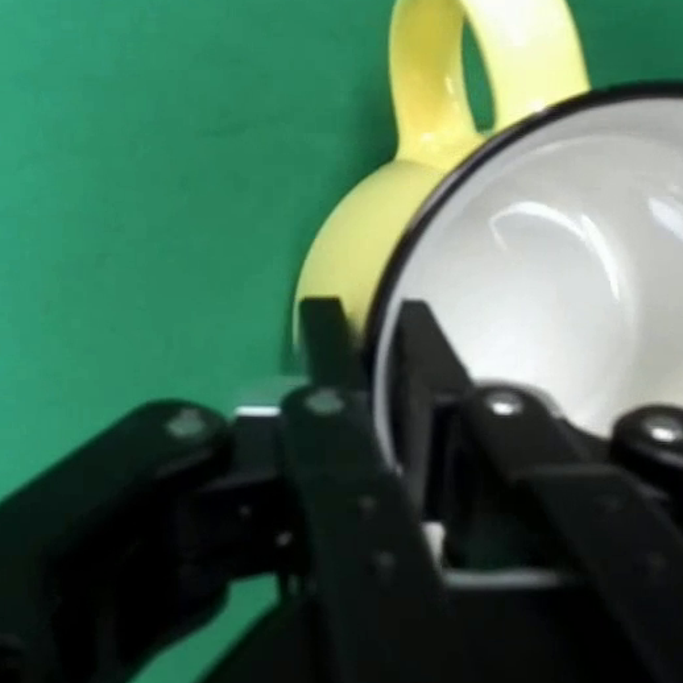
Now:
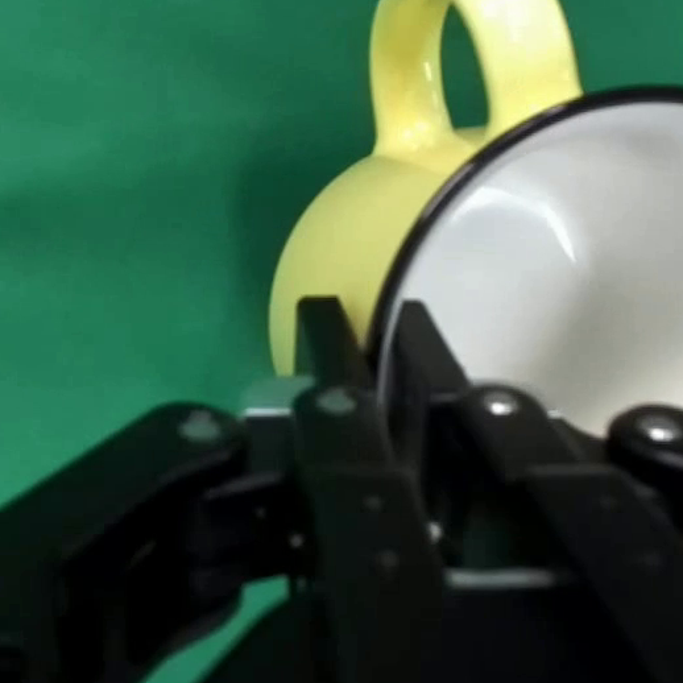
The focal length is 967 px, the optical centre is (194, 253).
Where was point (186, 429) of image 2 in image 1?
on the gripper
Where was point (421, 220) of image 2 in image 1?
moved
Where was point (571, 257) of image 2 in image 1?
moved
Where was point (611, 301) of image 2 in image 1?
moved
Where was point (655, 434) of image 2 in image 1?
on the gripper
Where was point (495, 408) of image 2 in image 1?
on the gripper
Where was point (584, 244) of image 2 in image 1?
moved
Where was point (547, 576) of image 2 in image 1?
on the gripper
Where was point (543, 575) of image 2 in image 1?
on the gripper
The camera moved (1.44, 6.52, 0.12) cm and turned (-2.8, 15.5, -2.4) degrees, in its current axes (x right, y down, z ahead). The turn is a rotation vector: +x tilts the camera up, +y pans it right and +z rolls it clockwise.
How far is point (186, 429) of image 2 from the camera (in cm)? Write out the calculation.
Match in image 1: it moves with the camera, so can't triangulate
Estimated depth ≈ 11.8 cm
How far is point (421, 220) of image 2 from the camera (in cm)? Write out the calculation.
Match in image 1: it moved, so can't triangulate
Estimated depth ≈ 14.6 cm
